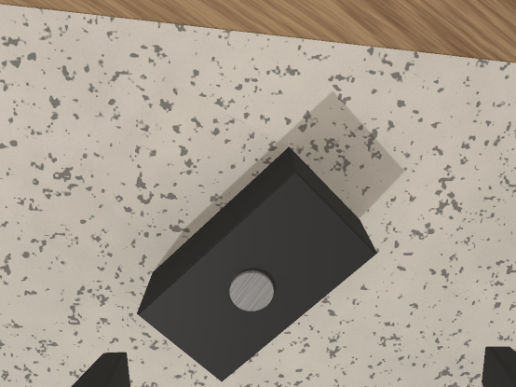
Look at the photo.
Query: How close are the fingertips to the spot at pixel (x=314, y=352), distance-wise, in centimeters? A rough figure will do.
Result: 16 centimeters in a straight line.
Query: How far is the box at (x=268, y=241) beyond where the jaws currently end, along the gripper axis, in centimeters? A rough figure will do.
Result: About 9 centimeters.
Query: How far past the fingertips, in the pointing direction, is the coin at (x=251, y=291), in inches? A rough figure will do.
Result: Something like 4 inches.
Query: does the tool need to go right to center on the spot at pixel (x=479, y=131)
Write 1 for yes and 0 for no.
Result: 1
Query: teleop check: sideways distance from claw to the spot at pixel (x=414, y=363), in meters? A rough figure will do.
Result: Approximately 0.07 meters right.
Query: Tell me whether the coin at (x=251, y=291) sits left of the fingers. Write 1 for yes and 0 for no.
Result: 1
